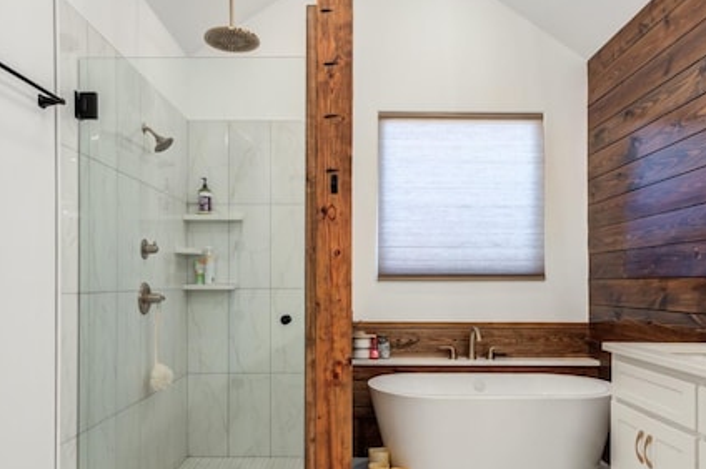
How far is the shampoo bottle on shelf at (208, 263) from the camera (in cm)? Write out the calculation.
Edge pixels: (208, 246), (210, 285)
Physical span ≈ 17.5 cm
Apparent span = √((210 - 208)² + (285 - 246)²) = 39 px
Focal length ≈ 570 px
Distance from the camera = focal length · physical span / apparent span = 570 · 17.5 / 39 = 255.8 cm
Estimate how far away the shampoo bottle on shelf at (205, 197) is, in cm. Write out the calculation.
Edge pixels: (204, 176), (205, 213)
Physical span ≈ 16.5 cm
Apparent span = √((205 - 204)² + (213 - 176)²) = 37 px
Distance from the camera = focal length · physical span / apparent span = 570 · 16.5 / 37 = 254.2 cm
